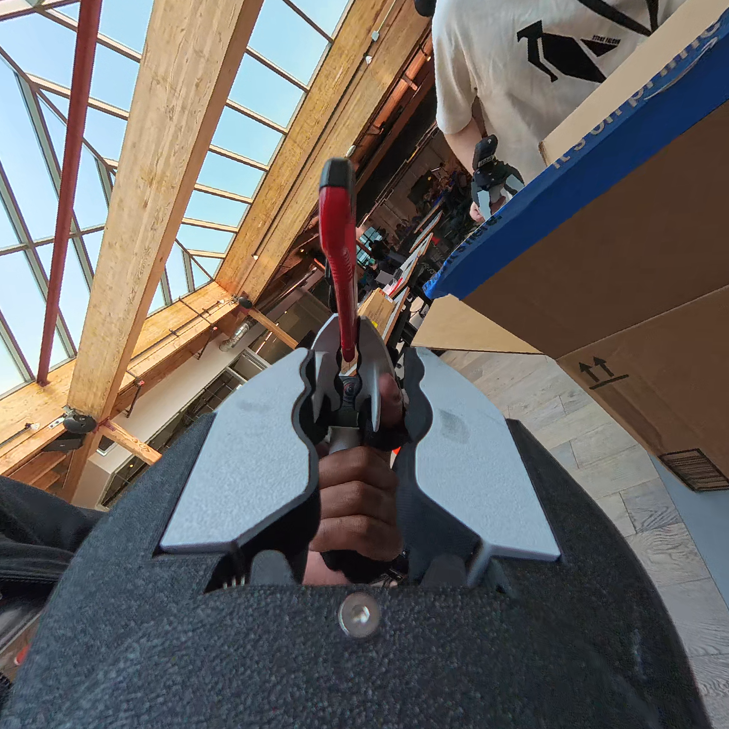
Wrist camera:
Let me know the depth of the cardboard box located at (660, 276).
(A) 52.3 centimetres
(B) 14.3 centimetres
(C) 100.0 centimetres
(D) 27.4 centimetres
D

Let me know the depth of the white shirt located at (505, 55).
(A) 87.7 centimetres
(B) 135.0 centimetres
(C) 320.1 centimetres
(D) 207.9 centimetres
A

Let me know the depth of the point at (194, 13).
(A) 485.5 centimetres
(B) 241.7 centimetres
B

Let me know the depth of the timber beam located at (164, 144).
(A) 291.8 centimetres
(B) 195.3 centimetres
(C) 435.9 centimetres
A

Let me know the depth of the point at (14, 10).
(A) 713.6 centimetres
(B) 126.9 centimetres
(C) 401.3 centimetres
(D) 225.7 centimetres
C

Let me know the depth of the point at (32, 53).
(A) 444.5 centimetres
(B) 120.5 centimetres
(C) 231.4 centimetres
A

